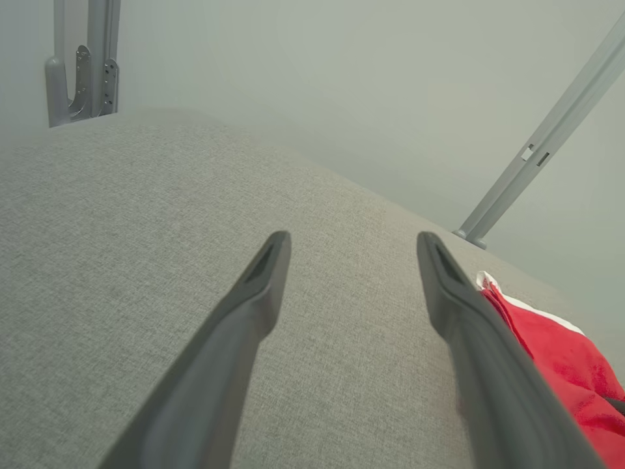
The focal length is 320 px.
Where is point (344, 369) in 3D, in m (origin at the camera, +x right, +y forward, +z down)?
(0.022, 0.215, 0.091)

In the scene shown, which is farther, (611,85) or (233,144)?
(611,85)

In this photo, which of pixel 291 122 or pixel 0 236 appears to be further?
pixel 291 122

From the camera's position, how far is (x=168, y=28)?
2.245 ft

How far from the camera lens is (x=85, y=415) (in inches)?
6.15

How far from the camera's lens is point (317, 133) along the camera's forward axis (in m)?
0.726

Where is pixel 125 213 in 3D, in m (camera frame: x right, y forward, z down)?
(-0.141, 0.252, -0.016)

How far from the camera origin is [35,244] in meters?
0.211

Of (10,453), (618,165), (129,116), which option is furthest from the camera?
(618,165)

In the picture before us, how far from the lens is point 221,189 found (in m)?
0.315

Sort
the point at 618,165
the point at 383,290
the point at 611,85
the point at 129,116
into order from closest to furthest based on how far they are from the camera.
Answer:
1. the point at 383,290
2. the point at 129,116
3. the point at 611,85
4. the point at 618,165

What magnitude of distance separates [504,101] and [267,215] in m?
0.574

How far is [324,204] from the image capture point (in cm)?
36.3

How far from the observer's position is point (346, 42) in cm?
61.4

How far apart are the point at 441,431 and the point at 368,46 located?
64.6 centimetres

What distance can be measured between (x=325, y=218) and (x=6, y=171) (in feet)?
0.855

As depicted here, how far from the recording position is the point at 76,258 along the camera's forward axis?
0.695ft

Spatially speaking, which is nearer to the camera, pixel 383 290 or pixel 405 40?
pixel 383 290

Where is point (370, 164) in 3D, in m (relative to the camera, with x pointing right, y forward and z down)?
(0.137, 0.733, -0.164)

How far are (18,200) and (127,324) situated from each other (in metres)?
0.130

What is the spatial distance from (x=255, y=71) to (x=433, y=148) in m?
0.422

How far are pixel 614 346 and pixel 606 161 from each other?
454 mm

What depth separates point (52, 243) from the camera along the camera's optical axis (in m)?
0.215
